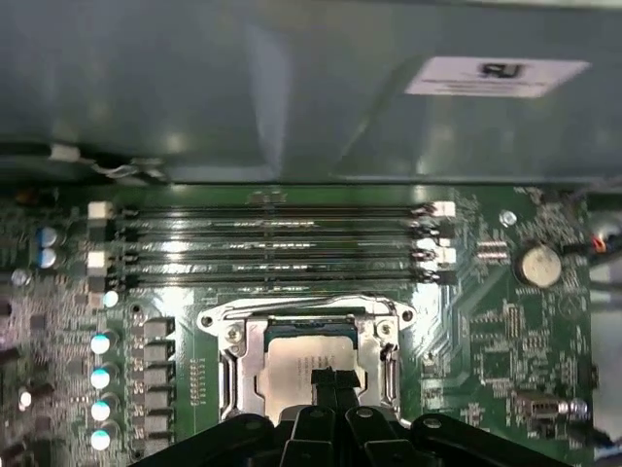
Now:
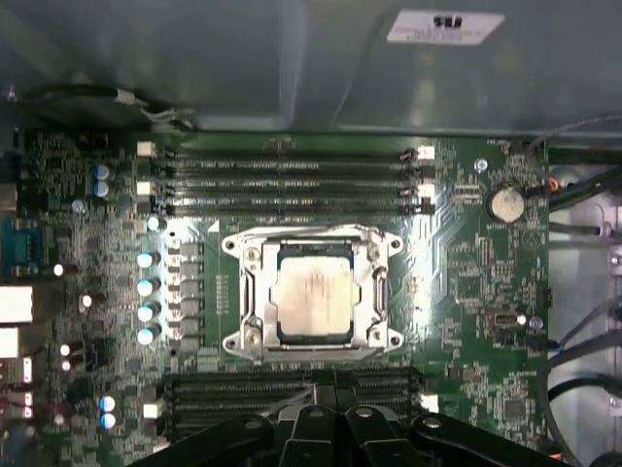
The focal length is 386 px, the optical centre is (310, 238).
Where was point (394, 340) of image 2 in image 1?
hidden
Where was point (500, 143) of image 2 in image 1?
[529, 191]
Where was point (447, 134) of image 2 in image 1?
[467, 182]
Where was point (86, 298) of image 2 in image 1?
[25, 395]
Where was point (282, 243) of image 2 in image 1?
[270, 319]
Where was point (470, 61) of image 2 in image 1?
[519, 116]
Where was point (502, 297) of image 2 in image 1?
[537, 375]
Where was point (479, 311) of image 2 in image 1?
[510, 394]
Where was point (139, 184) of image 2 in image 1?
[91, 253]
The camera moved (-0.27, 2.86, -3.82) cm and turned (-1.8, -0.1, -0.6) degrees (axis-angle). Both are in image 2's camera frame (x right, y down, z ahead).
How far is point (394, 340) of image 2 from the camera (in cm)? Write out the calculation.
Same point in image 1: hidden, so can't triangulate
Depth ≈ 22.7 cm
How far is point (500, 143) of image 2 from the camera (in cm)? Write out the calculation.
Same point in image 1: (529, 191)
Lens distortion: small
Without the rotation = (529, 191) rotated by (1.8, 0.1, 0.6) degrees = (531, 181)
Shift in y = 181 − 143 = 38 px
Pixels from centre = 181 − 238 = -57 px
Depth = (focal length × move down − pixels from centre × move ahead) / shift = (386 × 2.86 − (-57) × (-3.82)) / 38 = (1103.96 − 217.74) / 38 = 886.22 / 38 = 23.3 cm
